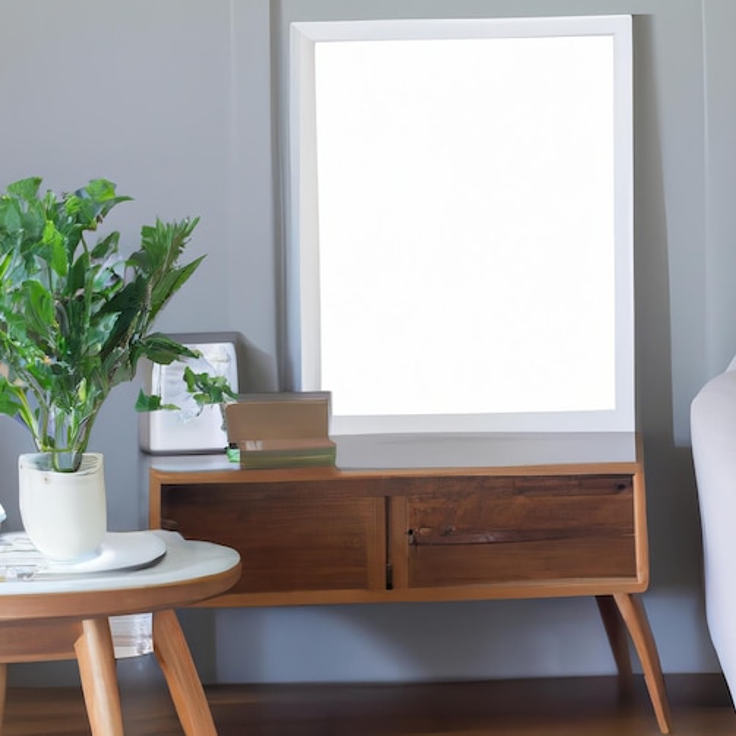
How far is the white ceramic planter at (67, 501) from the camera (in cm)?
436.9
